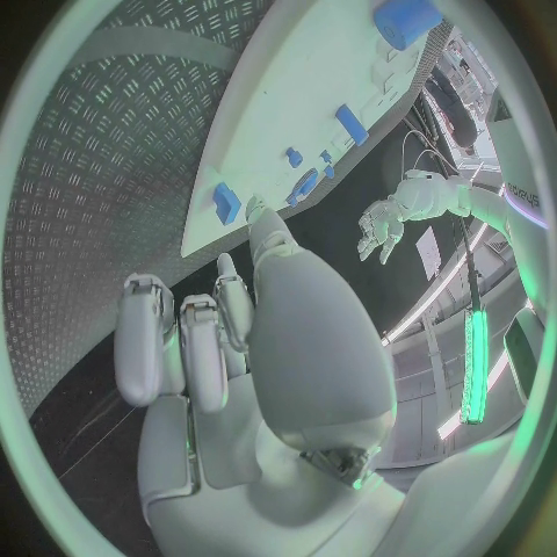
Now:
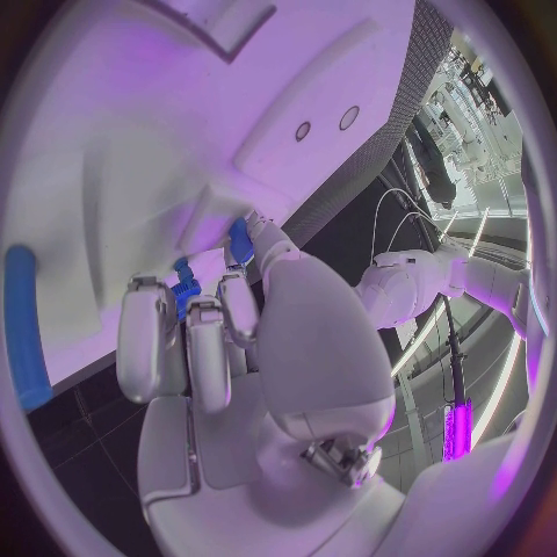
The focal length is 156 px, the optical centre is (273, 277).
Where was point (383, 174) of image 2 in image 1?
[407, 118]
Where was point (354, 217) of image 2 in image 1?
[383, 155]
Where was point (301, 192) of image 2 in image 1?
[366, 126]
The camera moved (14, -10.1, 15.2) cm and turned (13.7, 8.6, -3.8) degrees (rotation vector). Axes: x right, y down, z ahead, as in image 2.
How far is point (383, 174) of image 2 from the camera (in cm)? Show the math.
Match in image 1: (407, 118)
Lens distortion: too large to triangulate
Depth by eye ≈ 50.7 cm
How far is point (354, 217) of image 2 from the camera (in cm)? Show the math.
Match in image 1: (383, 155)
Lens distortion: too large to triangulate
Depth by eye ≈ 77.5 cm
